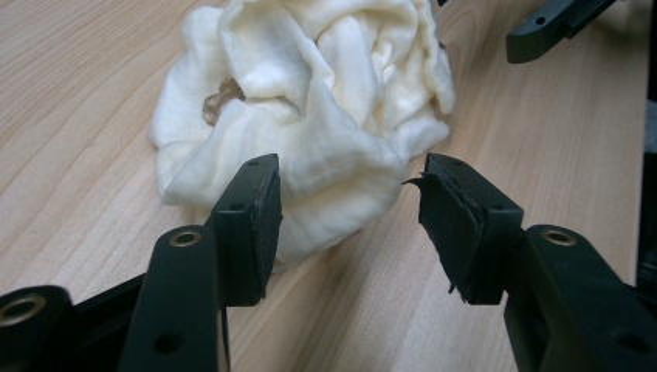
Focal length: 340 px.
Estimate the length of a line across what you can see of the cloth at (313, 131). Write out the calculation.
Physical span: about 13.0 cm
Endpoints: (151, 131), (447, 131)
Apparent span = 447 - 151 = 296 px
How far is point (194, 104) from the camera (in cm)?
13.9
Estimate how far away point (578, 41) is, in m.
0.227
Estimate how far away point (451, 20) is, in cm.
21.9
